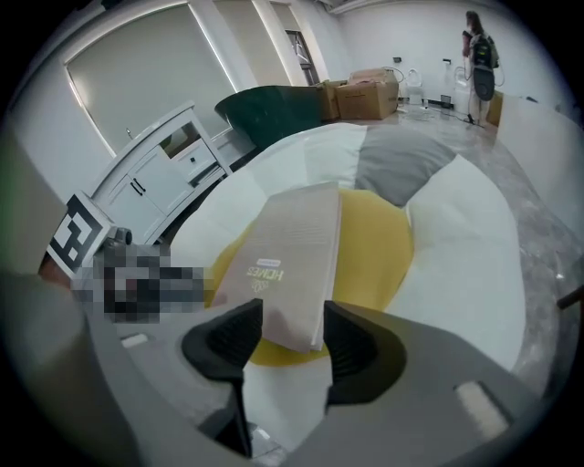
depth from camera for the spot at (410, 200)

22.9cm

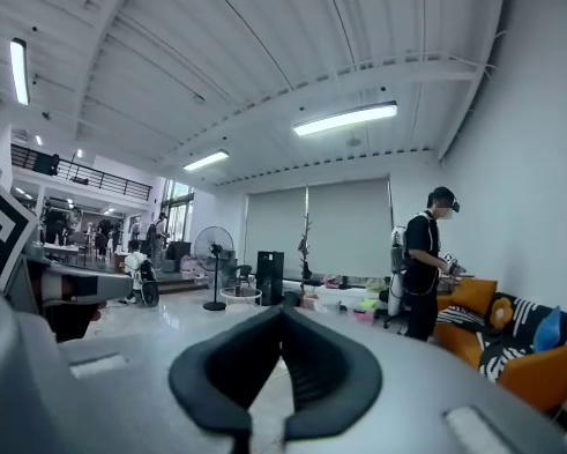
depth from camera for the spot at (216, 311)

267.6cm

